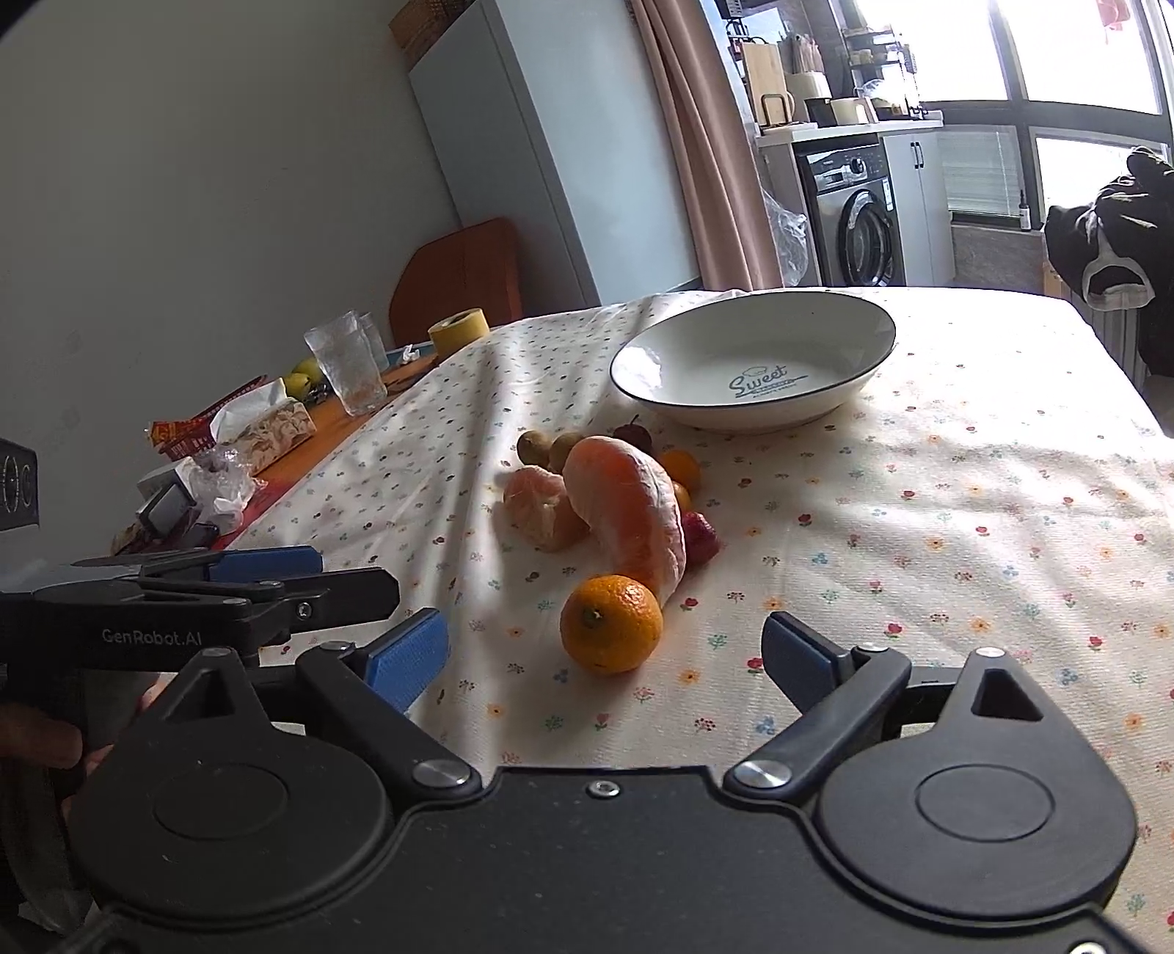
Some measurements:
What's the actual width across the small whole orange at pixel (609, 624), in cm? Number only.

3.9

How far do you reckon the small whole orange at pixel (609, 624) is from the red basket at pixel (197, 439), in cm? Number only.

76.3

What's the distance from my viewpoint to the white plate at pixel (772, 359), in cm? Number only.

40.6

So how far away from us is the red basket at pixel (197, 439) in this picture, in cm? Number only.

65.1

